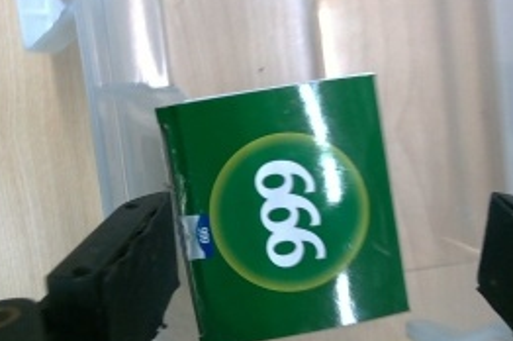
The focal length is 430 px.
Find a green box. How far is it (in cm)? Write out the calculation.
Position in the image: (275, 149)
Edge pixels: (264, 91), (304, 331)
Size in the image = sqrt((304 - 264)**2 + (331 - 91)**2) = 243 px
Real size ~ 8.3 cm
Distance from the camera = focal length * real size / size in the image = 430 * 8.3 / 243 = 14.7 cm
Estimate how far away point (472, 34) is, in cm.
22.7
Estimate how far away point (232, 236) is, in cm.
14.4
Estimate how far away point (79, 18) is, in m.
0.12
